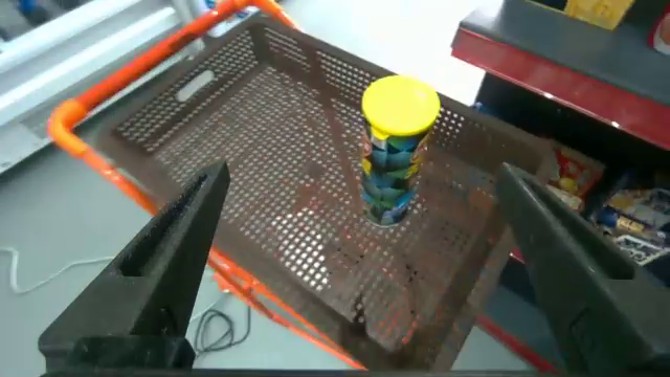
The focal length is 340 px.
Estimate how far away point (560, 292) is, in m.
0.091
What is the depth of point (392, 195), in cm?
41.5
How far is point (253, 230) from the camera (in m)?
0.496
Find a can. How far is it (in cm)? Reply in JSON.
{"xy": [401, 101], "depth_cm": 33.1}
